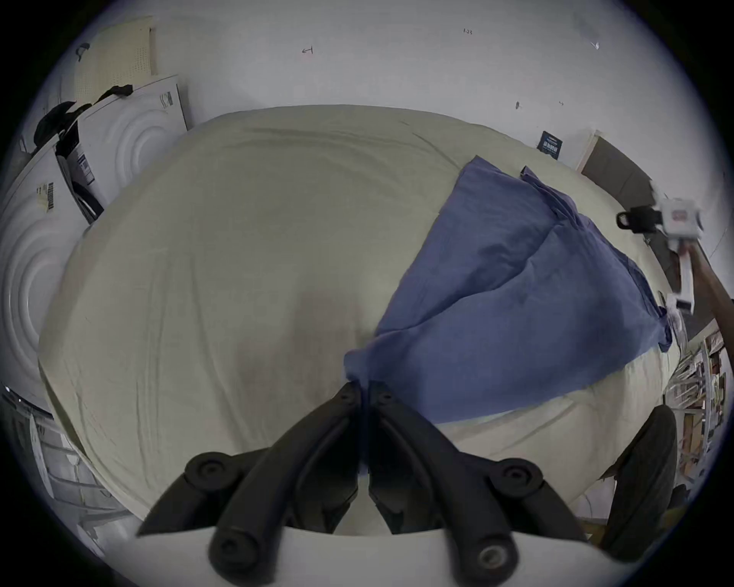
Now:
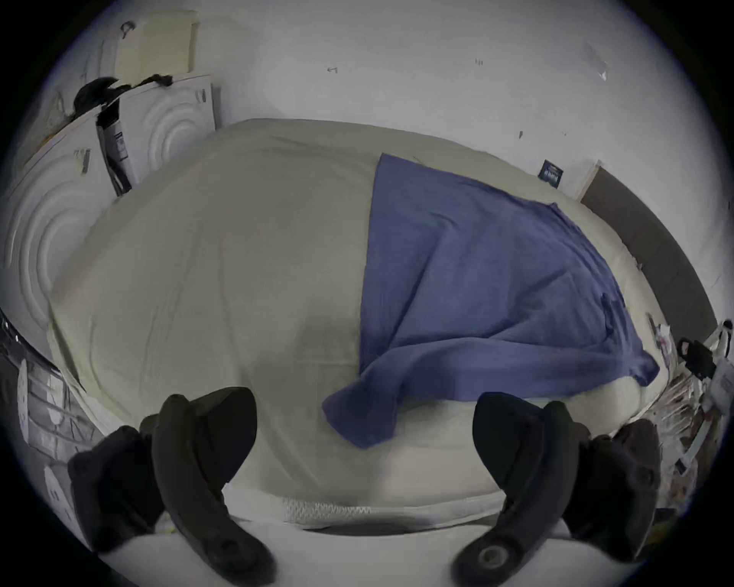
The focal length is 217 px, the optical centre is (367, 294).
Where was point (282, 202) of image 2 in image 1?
[271, 210]
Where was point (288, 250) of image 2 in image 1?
[290, 285]
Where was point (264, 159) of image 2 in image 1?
[242, 155]
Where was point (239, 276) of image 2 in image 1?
[231, 334]
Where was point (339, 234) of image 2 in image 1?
[357, 251]
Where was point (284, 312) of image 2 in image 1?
[307, 388]
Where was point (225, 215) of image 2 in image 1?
[200, 238]
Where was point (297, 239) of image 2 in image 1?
[300, 266]
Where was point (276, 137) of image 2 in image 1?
[254, 128]
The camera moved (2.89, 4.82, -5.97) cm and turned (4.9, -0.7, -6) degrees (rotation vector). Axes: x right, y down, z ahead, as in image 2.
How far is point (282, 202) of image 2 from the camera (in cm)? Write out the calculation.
Same point in image 1: (271, 210)
Lens distortion: too large to triangulate
Estimated depth ≈ 27.5 cm
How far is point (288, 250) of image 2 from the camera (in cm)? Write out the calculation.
Same point in image 1: (290, 285)
Lens distortion: small
Without the rotation = (290, 285) rotated by (-4.9, 0.7, 6) degrees = (293, 296)
Disparity in y = 296 − 250 = 46 px
Pixels from centre = 296 − 294 = 2 px
Depth = (focal length × move down − pixels from centre × move ahead) / disparity = (217 × 4.82 − 2 × (-5.97)) / 46 = (1045.94 − (-11.94)) / 46 = 1057.88 / 46 = 23.0 cm
